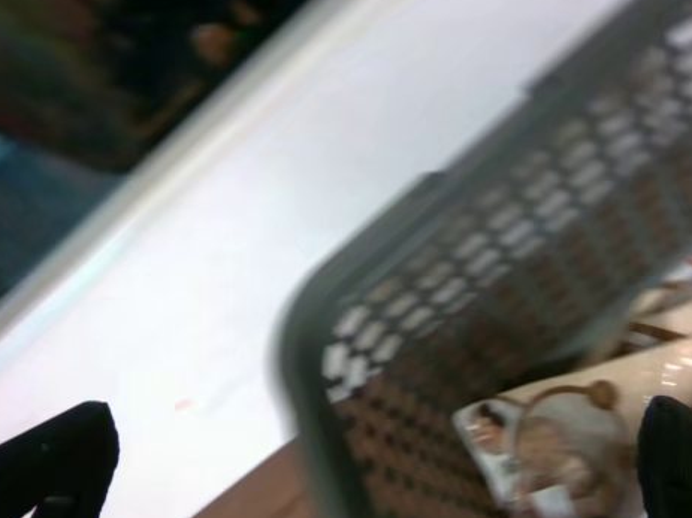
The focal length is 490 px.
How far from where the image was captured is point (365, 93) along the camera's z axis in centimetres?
44.6

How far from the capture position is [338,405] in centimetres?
31.9

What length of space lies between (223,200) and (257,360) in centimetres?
20.8

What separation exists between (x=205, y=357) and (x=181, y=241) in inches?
5.95

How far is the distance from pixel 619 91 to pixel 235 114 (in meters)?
0.31

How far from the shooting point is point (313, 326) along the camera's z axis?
1.124ft

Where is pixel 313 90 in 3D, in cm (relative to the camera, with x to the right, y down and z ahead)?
(-2.9, -15.0, 43.2)

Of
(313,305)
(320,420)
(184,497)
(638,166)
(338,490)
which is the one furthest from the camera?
(184,497)

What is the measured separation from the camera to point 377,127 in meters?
0.47

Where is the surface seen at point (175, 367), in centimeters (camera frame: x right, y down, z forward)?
(-19.1, 12.2, 54.2)

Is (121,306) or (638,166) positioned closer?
(638,166)

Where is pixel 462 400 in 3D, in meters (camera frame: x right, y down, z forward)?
(0.110, 0.134, 0.456)

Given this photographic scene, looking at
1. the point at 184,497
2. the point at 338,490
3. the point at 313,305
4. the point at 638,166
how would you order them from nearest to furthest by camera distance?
the point at 338,490
the point at 313,305
the point at 638,166
the point at 184,497

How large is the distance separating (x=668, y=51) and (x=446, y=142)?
8.22 inches

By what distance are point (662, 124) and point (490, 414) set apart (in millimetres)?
271

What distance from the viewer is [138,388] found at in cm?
54.1

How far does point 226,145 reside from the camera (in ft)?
1.44

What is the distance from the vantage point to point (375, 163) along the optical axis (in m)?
0.48

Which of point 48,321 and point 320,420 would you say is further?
point 48,321

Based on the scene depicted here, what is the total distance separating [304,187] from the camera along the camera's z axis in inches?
18.66

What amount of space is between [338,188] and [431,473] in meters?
0.27

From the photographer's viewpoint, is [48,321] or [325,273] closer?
[325,273]

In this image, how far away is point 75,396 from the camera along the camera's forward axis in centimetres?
52.2
